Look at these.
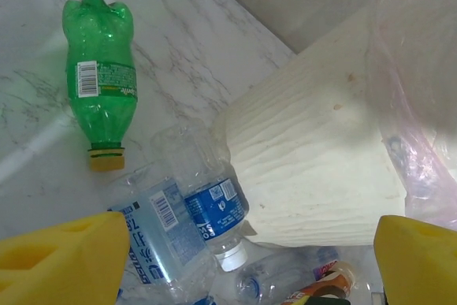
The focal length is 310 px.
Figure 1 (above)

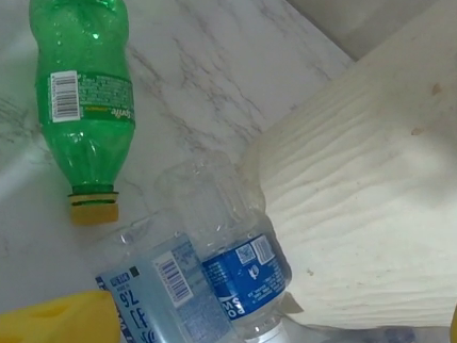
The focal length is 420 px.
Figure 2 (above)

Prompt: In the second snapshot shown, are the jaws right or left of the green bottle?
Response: Right.

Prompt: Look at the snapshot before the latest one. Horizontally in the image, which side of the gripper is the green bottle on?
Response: Left.

